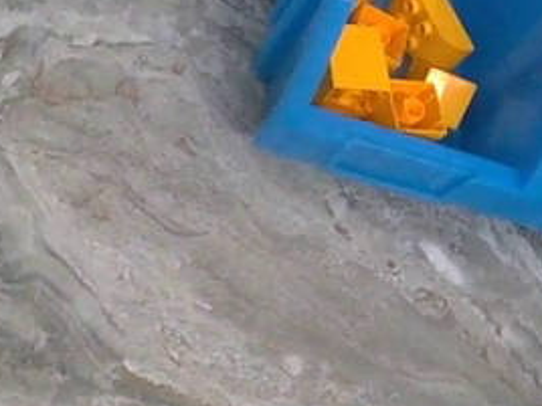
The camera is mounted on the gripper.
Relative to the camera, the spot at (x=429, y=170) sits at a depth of 415 millimeters.
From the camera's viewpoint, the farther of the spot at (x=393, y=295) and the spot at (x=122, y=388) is the spot at (x=393, y=295).
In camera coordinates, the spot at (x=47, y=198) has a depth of 381 millimeters.
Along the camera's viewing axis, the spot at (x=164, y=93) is 429 millimeters out.
